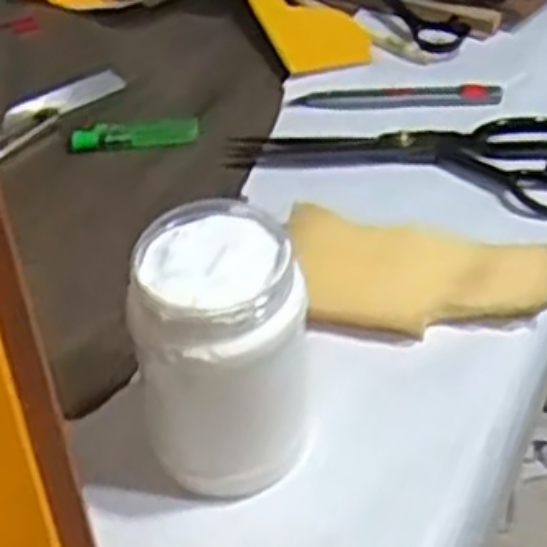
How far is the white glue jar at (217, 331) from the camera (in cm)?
46.9
